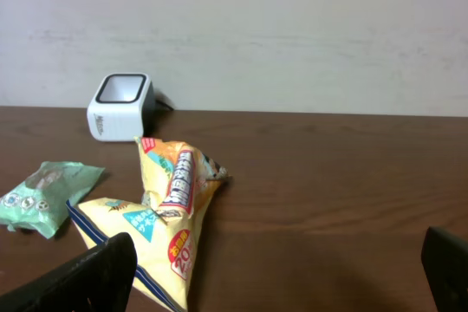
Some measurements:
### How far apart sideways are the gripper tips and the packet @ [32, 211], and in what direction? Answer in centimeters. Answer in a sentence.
To be in line with the packet @ [32, 211], the fingertips should slide 25.1 centimeters to the left.

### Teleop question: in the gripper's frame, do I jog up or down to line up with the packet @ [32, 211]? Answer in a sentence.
In the end effector's frame, pointing straight at the packet @ [32, 211] requires the gripper to move down.

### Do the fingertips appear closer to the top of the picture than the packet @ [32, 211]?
No.

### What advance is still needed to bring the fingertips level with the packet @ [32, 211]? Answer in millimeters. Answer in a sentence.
Counting only the direction the gripper points, the packet @ [32, 211] is ahead of the jaw tips by 164 millimeters.

